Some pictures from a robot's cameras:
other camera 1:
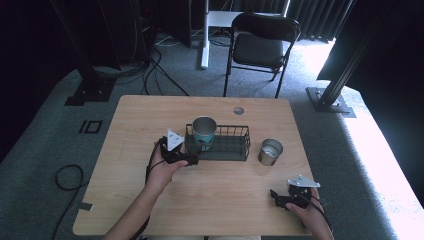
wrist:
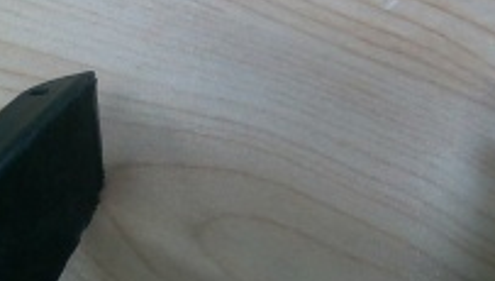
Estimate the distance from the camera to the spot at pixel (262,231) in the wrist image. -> About 9.9 centimetres.
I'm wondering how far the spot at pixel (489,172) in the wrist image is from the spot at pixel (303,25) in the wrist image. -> Around 4.8 centimetres.
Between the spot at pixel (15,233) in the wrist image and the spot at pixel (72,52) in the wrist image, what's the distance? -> Straight line: 5.7 centimetres.
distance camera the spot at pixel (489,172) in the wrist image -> About 10.1 centimetres from the camera.
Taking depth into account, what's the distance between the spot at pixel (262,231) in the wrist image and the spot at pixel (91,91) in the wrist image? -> About 3.9 centimetres apart.
